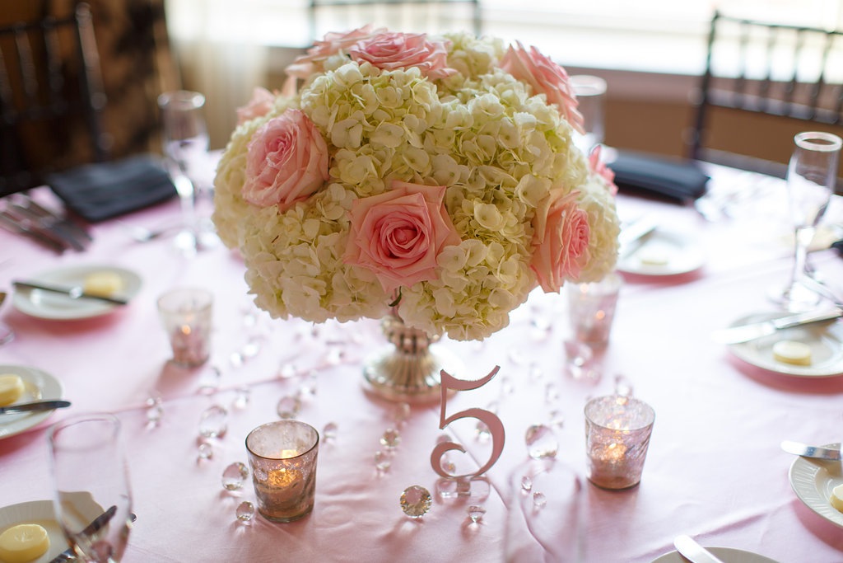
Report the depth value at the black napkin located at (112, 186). 5 feet
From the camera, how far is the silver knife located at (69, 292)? 5 feet
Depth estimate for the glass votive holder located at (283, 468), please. 4 feet
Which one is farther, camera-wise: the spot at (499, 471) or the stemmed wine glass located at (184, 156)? the stemmed wine glass located at (184, 156)
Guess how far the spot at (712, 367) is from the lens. 4 feet
